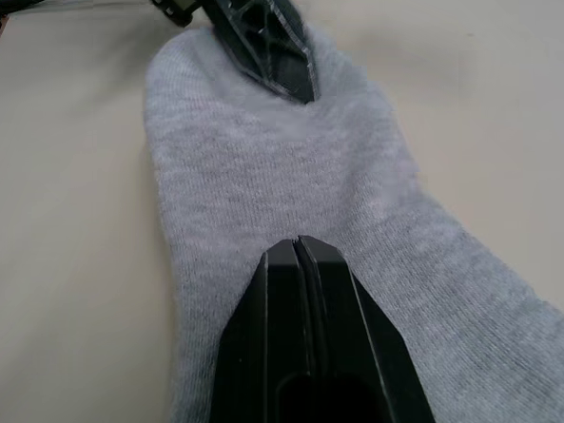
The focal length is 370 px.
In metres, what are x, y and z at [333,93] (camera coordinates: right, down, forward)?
(0.019, -0.045, 0.142)

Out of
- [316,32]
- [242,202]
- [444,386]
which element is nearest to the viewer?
[444,386]

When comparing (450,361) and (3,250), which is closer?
(450,361)

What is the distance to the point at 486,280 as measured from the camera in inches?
3.45

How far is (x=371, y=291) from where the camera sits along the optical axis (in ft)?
0.294

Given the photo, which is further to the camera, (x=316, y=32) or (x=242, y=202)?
(x=316, y=32)

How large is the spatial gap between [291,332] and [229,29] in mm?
121

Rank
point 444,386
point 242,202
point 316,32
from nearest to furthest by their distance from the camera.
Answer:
point 444,386 < point 242,202 < point 316,32

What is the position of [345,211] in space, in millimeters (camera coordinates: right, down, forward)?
(18, 0, 105)

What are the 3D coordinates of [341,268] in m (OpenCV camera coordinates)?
(0.012, 0.011, 0.073)

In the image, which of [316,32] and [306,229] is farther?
[316,32]

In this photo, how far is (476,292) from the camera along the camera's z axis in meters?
0.086

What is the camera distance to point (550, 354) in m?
0.077

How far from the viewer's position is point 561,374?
7.5 cm

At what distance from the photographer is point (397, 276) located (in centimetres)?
9.1

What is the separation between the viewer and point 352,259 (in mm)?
96

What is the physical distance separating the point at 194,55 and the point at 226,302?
101 mm

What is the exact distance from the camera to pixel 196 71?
137mm

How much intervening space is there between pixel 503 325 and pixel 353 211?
44 millimetres

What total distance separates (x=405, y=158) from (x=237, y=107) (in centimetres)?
5.9

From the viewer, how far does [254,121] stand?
0.415 ft

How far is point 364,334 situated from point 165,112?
0.304 feet

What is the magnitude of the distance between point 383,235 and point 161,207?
59mm
